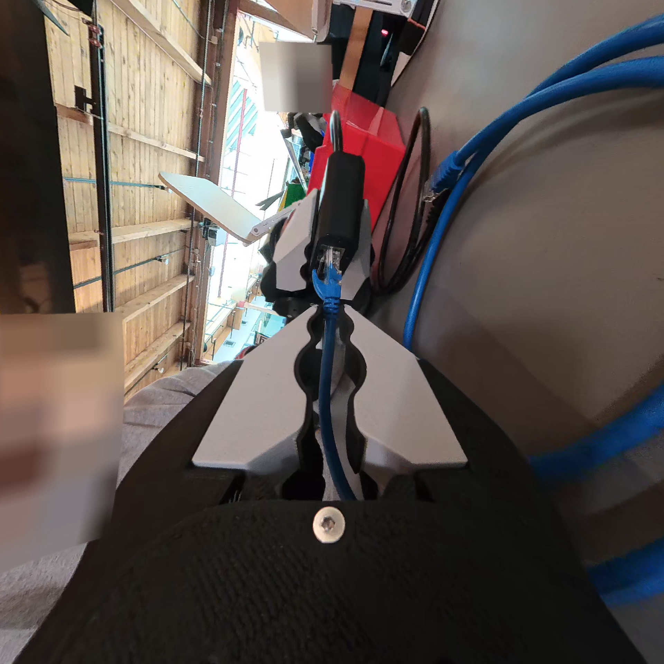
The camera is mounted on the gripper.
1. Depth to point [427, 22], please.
It's roughly 367 mm from the lens.
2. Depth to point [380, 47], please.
It's roughly 587 mm from the lens.
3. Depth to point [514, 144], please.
It's roughly 138 mm from the lens.
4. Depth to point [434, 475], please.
It's roughly 62 mm from the lens.
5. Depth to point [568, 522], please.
It's roughly 75 mm from the lens.
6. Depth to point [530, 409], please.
It's roughly 94 mm from the lens.
